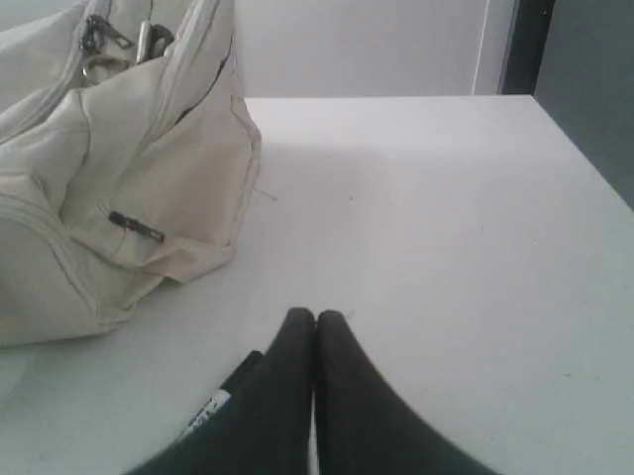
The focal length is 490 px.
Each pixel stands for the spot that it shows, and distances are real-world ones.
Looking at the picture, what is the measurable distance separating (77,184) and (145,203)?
53 millimetres

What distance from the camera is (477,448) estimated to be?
274mm

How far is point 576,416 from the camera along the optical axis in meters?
0.286

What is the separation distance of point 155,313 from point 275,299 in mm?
92

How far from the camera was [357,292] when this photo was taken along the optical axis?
382 mm

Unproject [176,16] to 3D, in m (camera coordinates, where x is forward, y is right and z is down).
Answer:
(0.360, -0.102, -0.145)

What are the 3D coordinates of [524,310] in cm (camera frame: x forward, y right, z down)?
(35.8, 15.2, 6.9)

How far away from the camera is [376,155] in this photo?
0.584m

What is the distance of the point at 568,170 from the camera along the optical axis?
0.528 metres

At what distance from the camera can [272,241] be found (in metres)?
0.445

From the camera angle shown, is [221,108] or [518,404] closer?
[518,404]

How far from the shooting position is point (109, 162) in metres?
0.309

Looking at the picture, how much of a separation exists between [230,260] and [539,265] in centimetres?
25.7

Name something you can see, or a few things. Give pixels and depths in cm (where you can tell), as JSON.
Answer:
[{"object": "bag", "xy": [109, 178], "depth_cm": 31.4}, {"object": "marker", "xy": [213, 411]}]

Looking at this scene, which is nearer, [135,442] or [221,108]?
[135,442]

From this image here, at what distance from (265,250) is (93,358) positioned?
0.159m

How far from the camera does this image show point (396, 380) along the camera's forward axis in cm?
31.4
